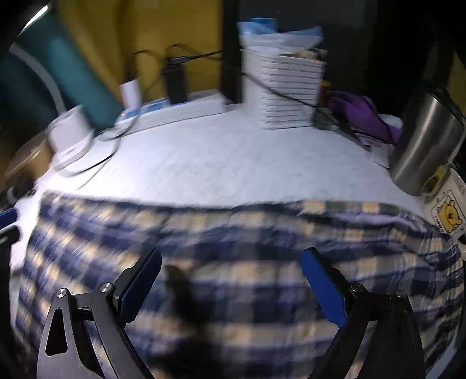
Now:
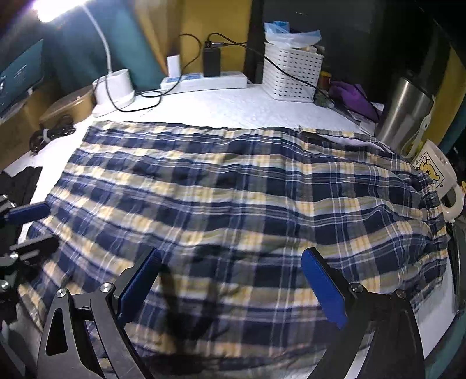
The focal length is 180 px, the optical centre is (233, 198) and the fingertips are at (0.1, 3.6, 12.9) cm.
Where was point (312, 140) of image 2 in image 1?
[319, 219]
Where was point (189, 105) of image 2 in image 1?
[155, 147]
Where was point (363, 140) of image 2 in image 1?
[390, 213]
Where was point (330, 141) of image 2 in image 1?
[344, 222]
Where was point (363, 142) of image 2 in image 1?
[390, 217]
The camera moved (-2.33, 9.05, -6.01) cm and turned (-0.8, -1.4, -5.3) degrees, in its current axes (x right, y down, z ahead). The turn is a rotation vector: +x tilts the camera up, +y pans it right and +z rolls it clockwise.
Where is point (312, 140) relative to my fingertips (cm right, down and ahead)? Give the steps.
In image 1: (319, 219)
Lens distortion: too large to triangulate
Depth: about 18.9 cm
Right of the camera: about 9.3 cm
Down from the camera: about -6.8 cm
Offset = (right, down, depth) - fingertips = (9.3, -6.8, 18.9) - (0.1, 3.6, 12.9) = (9.2, -10.4, 6.0) cm
Between the fingers? no
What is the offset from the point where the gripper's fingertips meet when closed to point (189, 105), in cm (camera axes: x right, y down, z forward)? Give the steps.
In image 1: (155, 147)
Lens distortion: too large to triangulate
Depth: about 28.2 cm
Right of the camera: about -7.9 cm
Down from the camera: about -16.4 cm
Offset = (right, down, depth) - fingertips = (-7.9, -16.4, 28.2) - (0.1, 3.6, 12.9) = (-8.0, -20.0, 15.3) cm
Between the fingers? no
